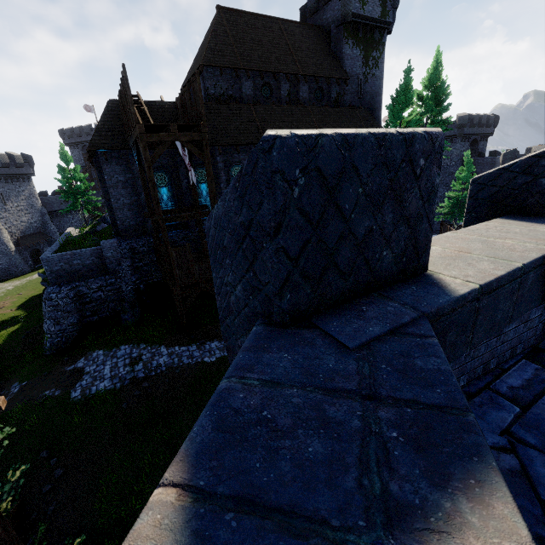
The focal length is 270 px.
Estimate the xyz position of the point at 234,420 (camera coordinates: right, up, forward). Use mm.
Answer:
(-138, -538, 993)

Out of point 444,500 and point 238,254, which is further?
point 238,254

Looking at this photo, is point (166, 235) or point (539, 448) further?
point (166, 235)

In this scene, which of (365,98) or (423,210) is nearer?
(423,210)

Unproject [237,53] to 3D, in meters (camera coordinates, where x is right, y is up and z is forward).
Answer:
(-2.96, 18.37, 22.83)

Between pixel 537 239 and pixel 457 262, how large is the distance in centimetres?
113

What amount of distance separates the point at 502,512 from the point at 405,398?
372 millimetres

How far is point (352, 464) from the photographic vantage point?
0.82 m

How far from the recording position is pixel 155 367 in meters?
13.9

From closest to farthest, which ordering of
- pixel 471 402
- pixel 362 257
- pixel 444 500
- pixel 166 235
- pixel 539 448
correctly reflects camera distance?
pixel 444 500
pixel 362 257
pixel 539 448
pixel 471 402
pixel 166 235

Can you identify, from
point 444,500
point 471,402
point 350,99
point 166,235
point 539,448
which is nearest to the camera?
point 444,500

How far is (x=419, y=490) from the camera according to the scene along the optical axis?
2.42 feet

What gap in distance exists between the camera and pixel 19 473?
681 cm

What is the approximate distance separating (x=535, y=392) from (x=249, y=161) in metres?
2.91

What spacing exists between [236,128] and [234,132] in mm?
472

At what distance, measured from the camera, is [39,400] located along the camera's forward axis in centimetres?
1242

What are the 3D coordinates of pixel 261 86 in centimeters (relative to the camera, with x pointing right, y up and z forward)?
(-103, 1670, 2445)

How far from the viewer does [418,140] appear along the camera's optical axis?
165cm

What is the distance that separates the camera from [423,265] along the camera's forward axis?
204 centimetres

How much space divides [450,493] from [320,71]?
32.9 meters

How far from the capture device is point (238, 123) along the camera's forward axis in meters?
21.8

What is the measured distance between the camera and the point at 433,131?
1726 millimetres

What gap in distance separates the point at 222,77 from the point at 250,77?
252cm
